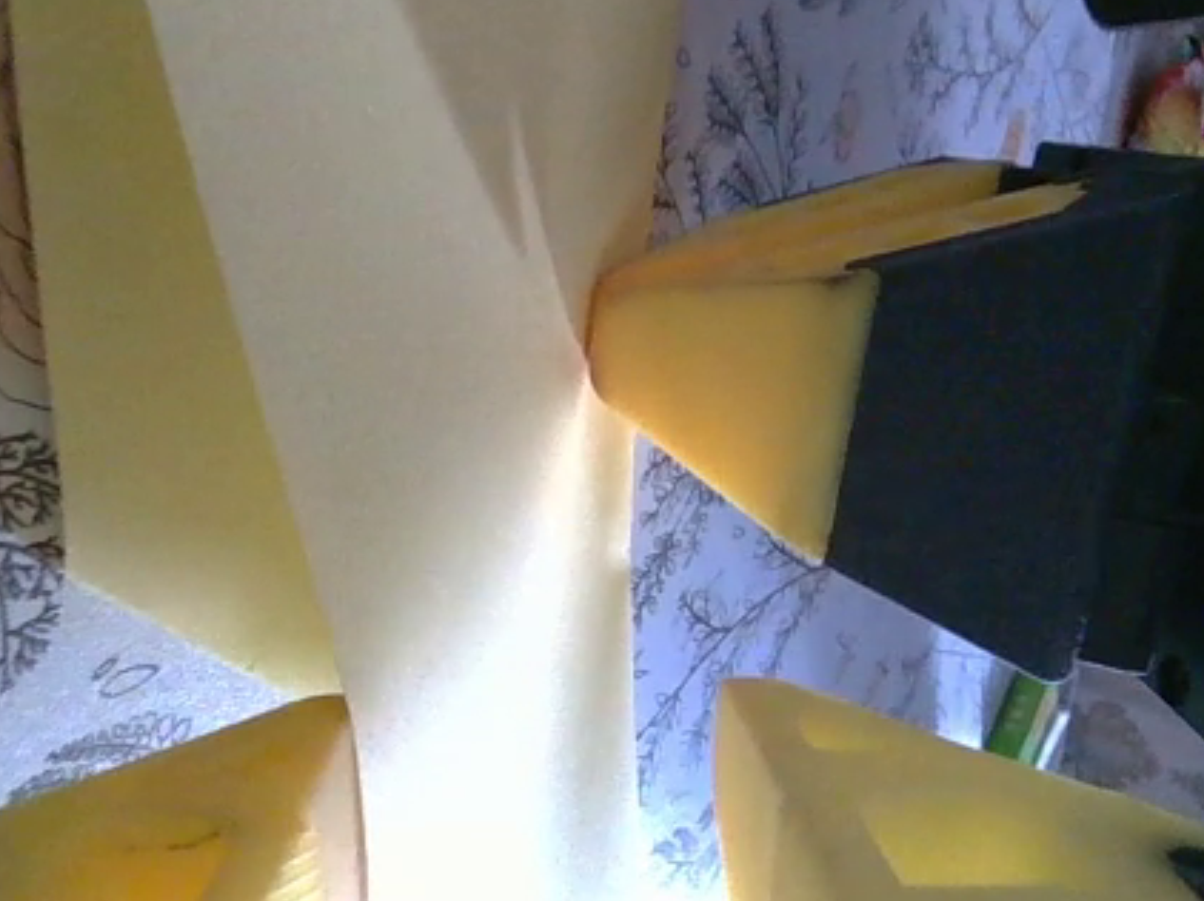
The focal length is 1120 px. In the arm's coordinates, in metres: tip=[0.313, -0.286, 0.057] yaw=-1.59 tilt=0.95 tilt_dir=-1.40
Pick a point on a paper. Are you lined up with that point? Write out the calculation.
Paper: pixel (178, 508)
Where the gripper would land if lowered vertically: (240, 601)
Offset right in the picture ~ -0.006 m
Offset up in the picture ~ 0.013 m
Picture right, in the arm's axes = (cos(yaw), sin(yaw)) = (cos(-1.59), sin(-1.59)) = (-0.019, -1.000)
Picture up, in the arm's axes = (-sin(yaw), cos(yaw)) = (1.000, -0.019)
Move = offset right * picture right + offset up * picture up = -0.006 * (-0.019, -1.000) + 0.013 * (1.000, -0.019) = (0.013, 0.006) m
Target = tip + move = (0.313, -0.286) + (0.013, 0.006) = (0.326, -0.280) m
Length of the move = sqrt(0.013**2 + 0.006**2) = 0.014 m
Lined up (within 0.02 m)? 0.014 < 0.02, so yes
